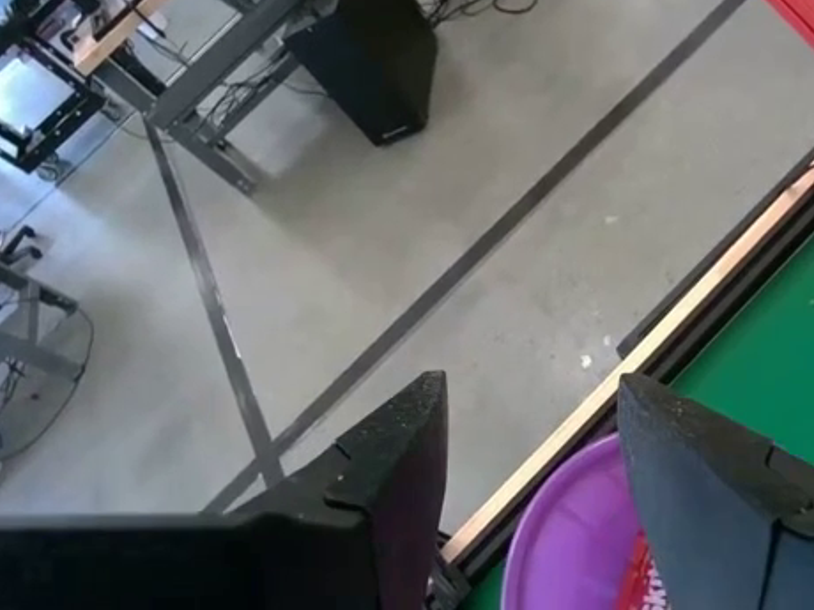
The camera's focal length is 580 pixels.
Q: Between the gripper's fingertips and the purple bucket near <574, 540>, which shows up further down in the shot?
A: The purple bucket near <574, 540> is further down in the shot.
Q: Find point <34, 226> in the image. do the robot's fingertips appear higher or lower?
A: The robot's fingertips are lower in the image.
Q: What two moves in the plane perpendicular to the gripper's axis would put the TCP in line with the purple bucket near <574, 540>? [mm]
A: The alignment correction needed for the purple bucket near <574, 540> in gripper coordinates is 40mm to the right and 178mm down.
